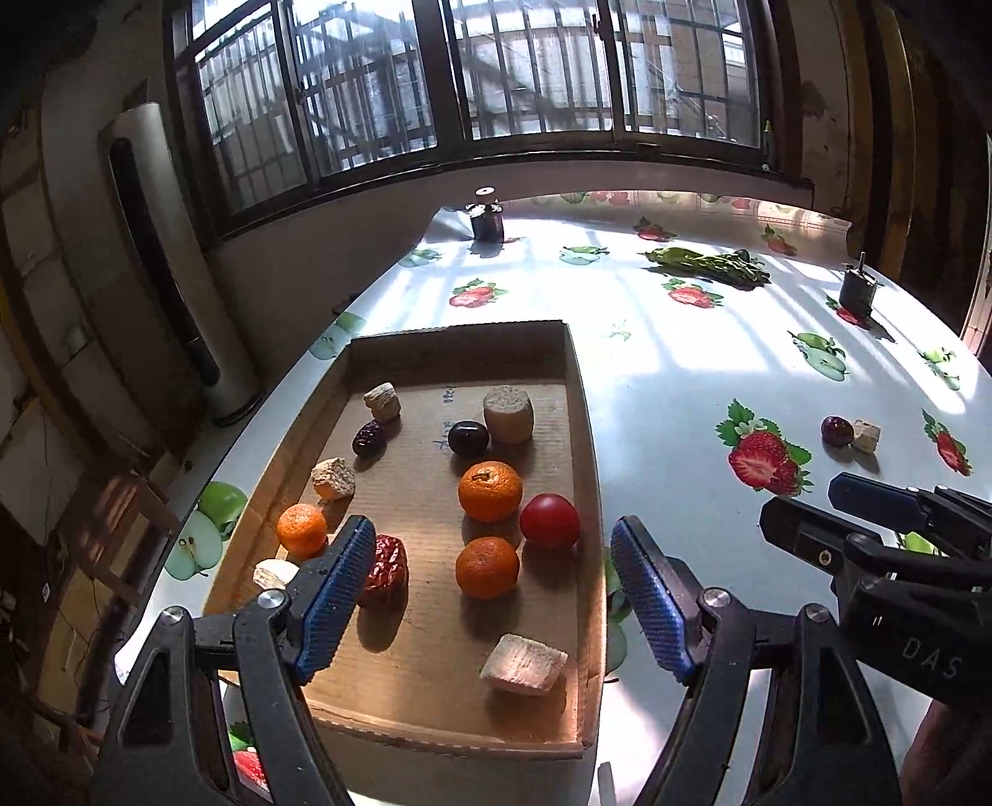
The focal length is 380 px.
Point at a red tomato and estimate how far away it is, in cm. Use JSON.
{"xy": [549, 521], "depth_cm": 18.5}
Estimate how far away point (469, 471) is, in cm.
21.2
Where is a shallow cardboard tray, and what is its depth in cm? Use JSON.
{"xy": [586, 434], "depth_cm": 21.7}
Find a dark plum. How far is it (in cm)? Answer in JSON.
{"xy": [469, 438], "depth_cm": 24.5}
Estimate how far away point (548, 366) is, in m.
0.32
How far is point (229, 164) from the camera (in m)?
1.26
